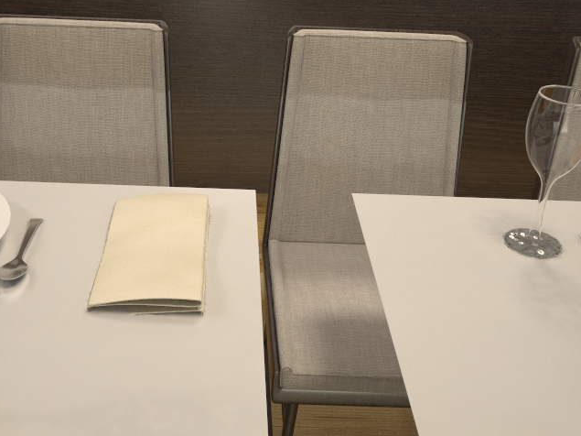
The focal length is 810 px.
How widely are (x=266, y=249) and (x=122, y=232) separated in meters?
0.64

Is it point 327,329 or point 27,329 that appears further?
point 327,329

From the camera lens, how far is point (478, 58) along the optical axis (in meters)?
2.72

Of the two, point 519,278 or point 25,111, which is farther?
point 25,111

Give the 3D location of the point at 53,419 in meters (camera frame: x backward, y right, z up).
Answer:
(-0.82, -0.24, -0.20)

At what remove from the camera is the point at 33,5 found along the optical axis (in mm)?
2530

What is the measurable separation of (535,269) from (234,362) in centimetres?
47

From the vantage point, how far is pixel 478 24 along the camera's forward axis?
266cm

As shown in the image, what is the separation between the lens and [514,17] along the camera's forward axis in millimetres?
2659

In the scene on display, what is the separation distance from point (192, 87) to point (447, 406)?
199 cm

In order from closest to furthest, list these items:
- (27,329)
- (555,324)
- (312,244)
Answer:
1. (27,329)
2. (555,324)
3. (312,244)

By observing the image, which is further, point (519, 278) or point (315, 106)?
point (315, 106)

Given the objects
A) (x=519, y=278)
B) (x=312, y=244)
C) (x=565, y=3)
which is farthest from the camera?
(x=565, y=3)

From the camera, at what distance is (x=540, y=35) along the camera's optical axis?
2695 mm

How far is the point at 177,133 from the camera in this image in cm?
278

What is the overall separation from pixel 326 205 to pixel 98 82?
1.75 feet

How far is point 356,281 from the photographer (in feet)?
5.28

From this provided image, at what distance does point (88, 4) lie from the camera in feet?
8.34

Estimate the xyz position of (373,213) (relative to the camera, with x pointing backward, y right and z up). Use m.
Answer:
(-1.25, 0.13, 0.01)

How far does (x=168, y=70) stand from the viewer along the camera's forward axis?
157cm

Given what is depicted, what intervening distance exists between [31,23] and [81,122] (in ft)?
0.71

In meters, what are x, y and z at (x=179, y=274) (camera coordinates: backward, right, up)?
(-1.02, -0.14, -0.07)

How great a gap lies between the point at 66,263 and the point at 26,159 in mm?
643
